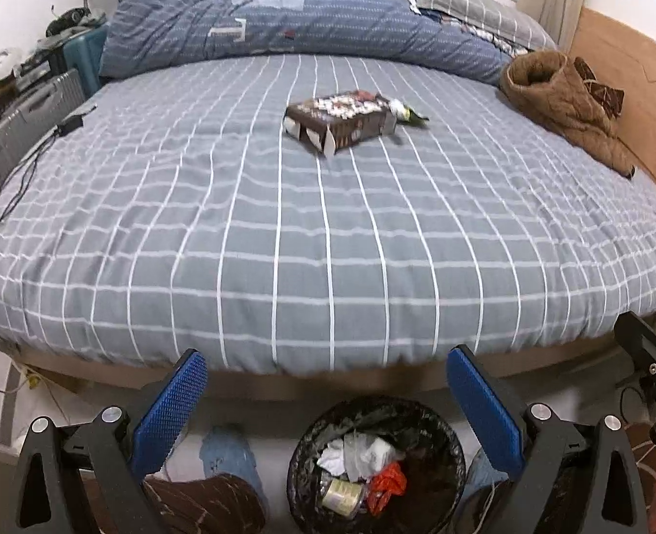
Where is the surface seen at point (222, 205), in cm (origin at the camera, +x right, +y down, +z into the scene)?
(-11.1, -6.5, 29.9)

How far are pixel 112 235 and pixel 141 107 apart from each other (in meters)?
0.46

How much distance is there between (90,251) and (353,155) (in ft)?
1.14

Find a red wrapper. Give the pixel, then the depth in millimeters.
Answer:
(388, 484), 493 millimeters

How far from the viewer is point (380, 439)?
1.735ft

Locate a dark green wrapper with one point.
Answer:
(409, 114)

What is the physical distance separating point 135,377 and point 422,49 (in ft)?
3.75

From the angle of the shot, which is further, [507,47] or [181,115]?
[507,47]

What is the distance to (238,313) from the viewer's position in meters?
0.24

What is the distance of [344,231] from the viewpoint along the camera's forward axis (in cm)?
29.0

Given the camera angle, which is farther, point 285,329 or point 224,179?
point 224,179

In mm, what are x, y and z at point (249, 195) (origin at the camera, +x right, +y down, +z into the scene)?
(-83, -76, 305)

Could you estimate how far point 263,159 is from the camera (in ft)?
1.18

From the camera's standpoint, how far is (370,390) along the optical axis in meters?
0.41

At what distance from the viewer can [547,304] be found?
26.9 cm

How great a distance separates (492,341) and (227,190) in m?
0.33

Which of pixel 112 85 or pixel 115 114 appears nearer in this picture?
pixel 115 114

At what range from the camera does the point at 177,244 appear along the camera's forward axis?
26.5 cm

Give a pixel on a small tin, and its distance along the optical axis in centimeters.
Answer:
(342, 491), 45.3 centimeters

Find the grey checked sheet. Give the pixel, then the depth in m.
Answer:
(328, 242), 0.280 m

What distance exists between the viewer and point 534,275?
0.894 feet
